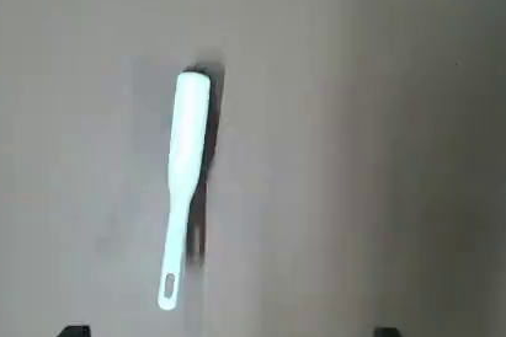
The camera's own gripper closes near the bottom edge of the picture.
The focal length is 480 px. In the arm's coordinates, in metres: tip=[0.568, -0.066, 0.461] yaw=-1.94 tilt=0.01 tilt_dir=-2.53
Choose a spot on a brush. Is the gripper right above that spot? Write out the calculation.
Brush: at (182, 175)
Going straight down, the gripper lands at: (256, 171)
Error right in the picture ≈ -0.087 m
Error up in the picture ≈ 0.002 m
Picture right, in the arm's axes = (cos(yaw), sin(yaw)) = (cos(-1.94), sin(-1.94)) = (-0.361, -0.933)
Picture up, in the arm's axes = (-sin(yaw), cos(yaw)) = (0.933, -0.361)
Move = error right × picture right + error up × picture up = -0.087 × (-0.361, -0.933) + 0.002 × (0.933, -0.361) = (0.033, 0.080) m
New position = tip + move = (0.568, -0.066) + (0.033, 0.080) = (0.601, 0.014) m
Length of the move = √(0.033² + 0.080²) = 0.087 m
Lined up (within 0.02 m)? 0.087 ≥ 0.02, so no
